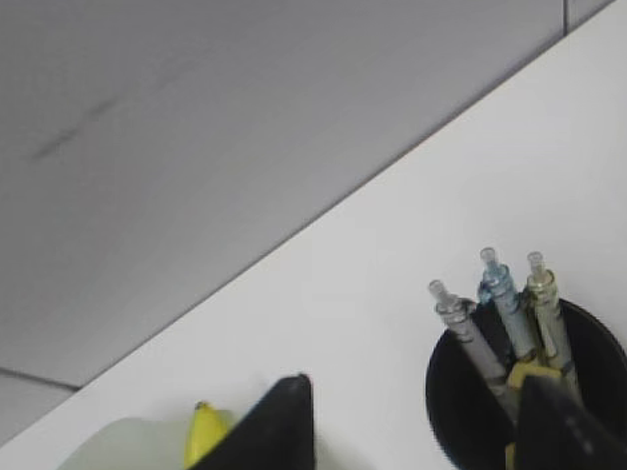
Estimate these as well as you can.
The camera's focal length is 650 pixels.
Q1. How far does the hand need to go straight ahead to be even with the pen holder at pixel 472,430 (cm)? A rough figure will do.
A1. Approximately 12cm

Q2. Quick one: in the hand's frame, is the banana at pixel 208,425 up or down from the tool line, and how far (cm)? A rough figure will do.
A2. Down by 12cm

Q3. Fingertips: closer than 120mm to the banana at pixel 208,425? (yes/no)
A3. No

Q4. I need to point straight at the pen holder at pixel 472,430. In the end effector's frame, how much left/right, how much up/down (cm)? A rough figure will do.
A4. Right by 3cm, down by 9cm

